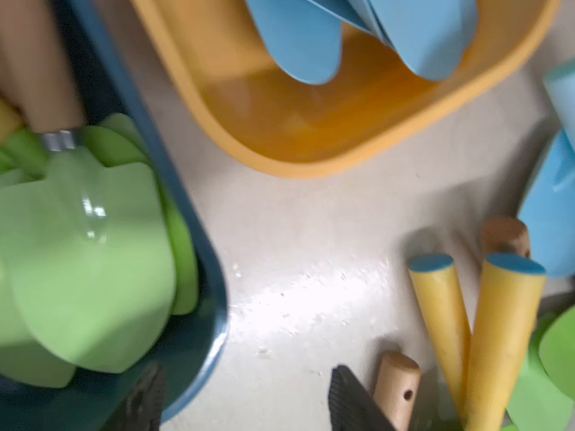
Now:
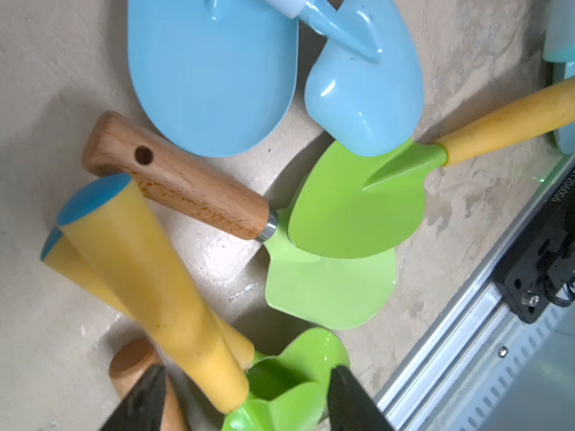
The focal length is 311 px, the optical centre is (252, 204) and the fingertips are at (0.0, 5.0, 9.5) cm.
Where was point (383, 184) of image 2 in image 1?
out of view
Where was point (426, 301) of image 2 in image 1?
out of view
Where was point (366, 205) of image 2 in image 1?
out of view
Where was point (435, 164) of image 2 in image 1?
out of view
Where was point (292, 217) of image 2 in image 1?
[539, 335]
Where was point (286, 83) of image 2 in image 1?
out of view
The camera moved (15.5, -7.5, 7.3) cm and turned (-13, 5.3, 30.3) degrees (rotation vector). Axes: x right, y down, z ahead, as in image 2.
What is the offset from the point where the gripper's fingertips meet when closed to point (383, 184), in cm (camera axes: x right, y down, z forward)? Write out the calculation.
Same point in image 1: out of view, so can't triangulate
Depth ≈ 17.9 cm
Right of the camera = (x - centre x) × depth / focal length = (383 - 252) × 17.9 / 311 = 7.5 cm
Down from the camera = (y - centre y) × depth / focal length = (184 - 204) × 17.9 / 311 = -1.2 cm
From the fingertips = (right, down, depth) - fingertips = (7.5, -1.2, 17.9) - (0.0, 5.0, 9.5) = (7.5, -6.2, 8.4) cm
Would the fingertips close on that exact spot? no
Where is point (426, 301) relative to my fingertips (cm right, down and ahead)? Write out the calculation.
Same point in image 1: out of view, so can't triangulate
Depth ≈ 22.8 cm
Right of the camera ≈ 12.8 cm
Down from the camera ≈ 6.7 cm
From the fingertips = (right, down, depth) - fingertips = (12.8, 6.7, 22.8) - (0.0, 5.0, 9.5) = (12.8, 1.7, 13.3) cm
Would the fingertips close on that exact spot? no
